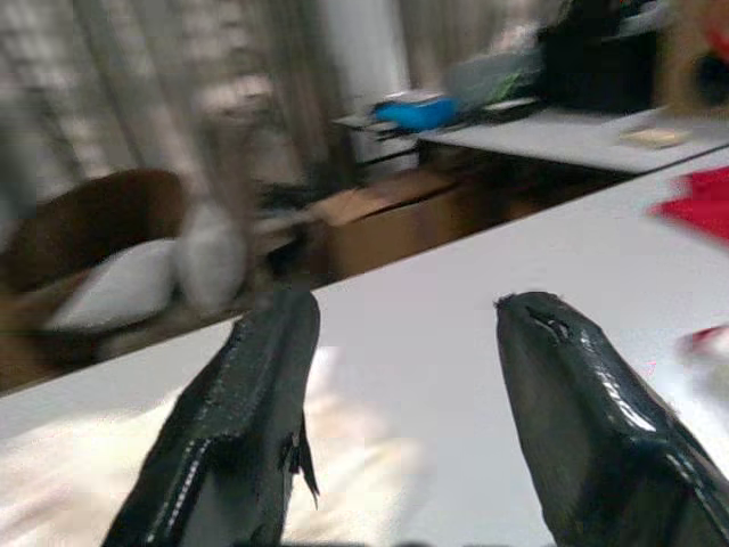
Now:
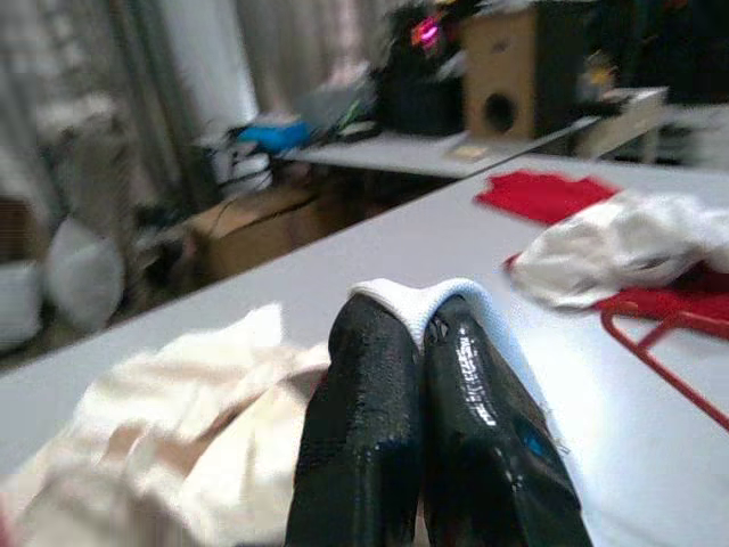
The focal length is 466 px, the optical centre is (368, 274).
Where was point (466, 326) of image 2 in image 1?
on the gripper
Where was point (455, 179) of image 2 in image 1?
[633, 175]
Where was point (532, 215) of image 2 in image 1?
out of view
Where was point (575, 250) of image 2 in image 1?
out of view
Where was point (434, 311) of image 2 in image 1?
moved
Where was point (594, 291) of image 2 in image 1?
out of view
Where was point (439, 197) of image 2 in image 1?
[598, 203]
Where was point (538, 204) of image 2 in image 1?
out of view
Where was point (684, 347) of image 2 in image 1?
out of view
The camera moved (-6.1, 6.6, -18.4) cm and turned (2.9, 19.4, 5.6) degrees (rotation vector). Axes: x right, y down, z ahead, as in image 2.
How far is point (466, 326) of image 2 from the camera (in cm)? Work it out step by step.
In image 1: it moves with the camera, so can't triangulate
Estimated depth: about 7.7 cm
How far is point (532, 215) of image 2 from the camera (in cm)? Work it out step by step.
In image 1: out of view, so can't triangulate
Estimated depth: about 76.9 cm
